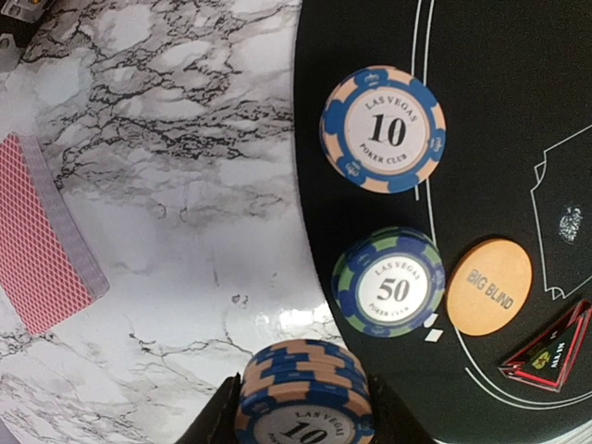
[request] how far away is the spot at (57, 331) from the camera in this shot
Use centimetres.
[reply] 13.9
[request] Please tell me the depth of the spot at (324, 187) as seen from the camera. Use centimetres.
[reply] 11.7
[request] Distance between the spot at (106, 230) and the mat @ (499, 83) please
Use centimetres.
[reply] 18.5
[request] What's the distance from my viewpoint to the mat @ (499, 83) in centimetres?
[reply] 10.5
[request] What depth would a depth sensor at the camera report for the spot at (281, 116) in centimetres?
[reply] 11.2
